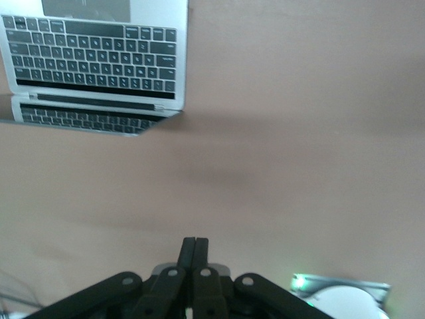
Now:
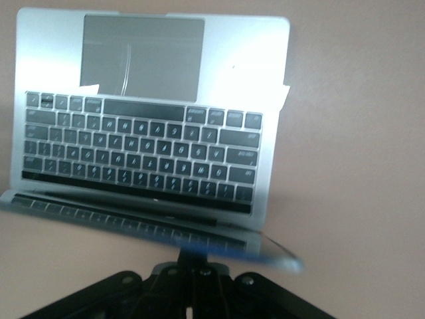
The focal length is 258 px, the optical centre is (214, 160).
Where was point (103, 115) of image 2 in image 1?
[66, 34]
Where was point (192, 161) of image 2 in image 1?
[134, 65]
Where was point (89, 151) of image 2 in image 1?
[62, 62]
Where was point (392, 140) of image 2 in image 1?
[260, 45]
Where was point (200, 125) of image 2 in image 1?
[136, 40]
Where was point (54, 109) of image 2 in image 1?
[27, 30]
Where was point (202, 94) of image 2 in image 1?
[134, 16]
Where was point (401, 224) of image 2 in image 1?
[266, 100]
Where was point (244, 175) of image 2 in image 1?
[168, 73]
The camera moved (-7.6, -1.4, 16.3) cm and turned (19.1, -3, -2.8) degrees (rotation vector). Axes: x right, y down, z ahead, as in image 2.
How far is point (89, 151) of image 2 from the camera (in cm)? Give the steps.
Match in image 1: (62, 62)
Lens distortion: small
Corrected for the turn = (62, 62) rotated by (-19.1, 3, 2.8) degrees = (92, 147)
Shift in y = 147 − 151 = -4 px, too small to triangulate
Depth by eye ≈ 28.7 cm
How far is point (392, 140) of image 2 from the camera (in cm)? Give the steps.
Match in image 1: (260, 45)
Lens distortion: small
Corrected for the turn = (260, 45) rotated by (-19.1, 3, 2.8) degrees = (273, 140)
Shift in x = 273 − 392 = -119 px
Pixels from centre = 273 − 214 = 59 px
Depth = (focal length × move right − pixels from centre × move ahead) ÷ shift = (258 × (-7.6) − 59 × 16.3) ÷ (-119) = (-1960.8 − 961.7) ÷ (-119) = -2922.5 ÷ (-119) = 24.6 cm
